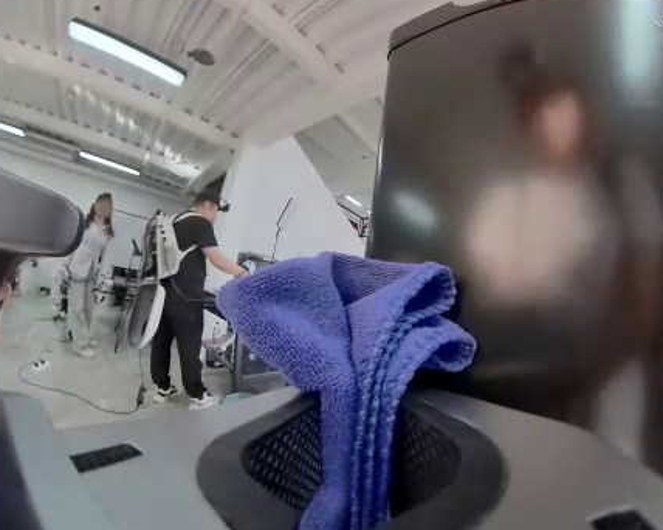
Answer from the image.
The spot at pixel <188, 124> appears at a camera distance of 251 centimetres.
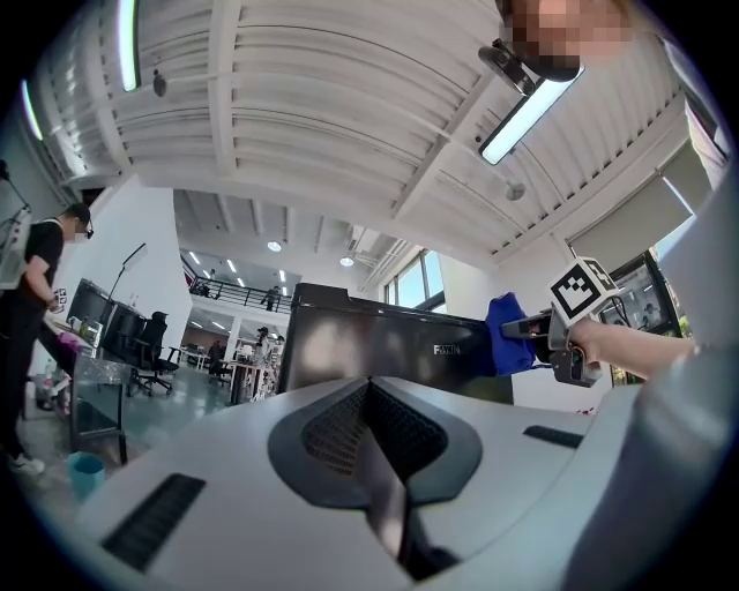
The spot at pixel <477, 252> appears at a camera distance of 245 centimetres.
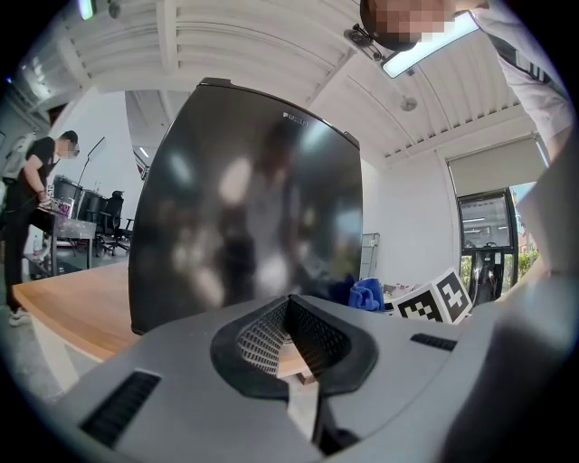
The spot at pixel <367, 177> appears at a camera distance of 285 centimetres.
